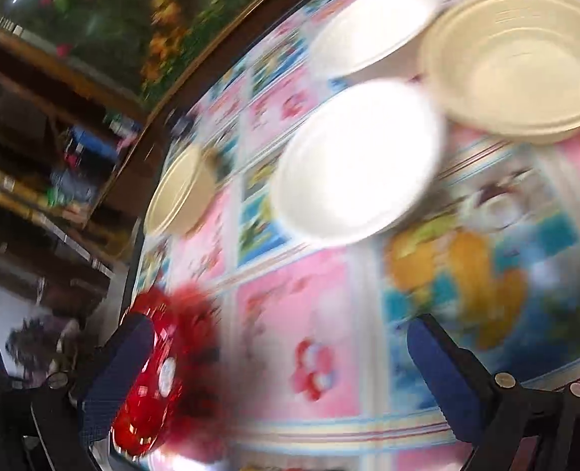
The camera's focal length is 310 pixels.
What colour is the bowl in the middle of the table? White
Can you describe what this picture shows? Several pale bowls and a red patterned item sit on a colourful patterned tablecloth, with dark gripper fingers at the lower edges.
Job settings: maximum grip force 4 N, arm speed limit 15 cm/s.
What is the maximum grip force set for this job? The maximum grip force is 4 N.
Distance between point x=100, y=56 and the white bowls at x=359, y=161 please roughly 1.597 metres
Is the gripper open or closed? Open
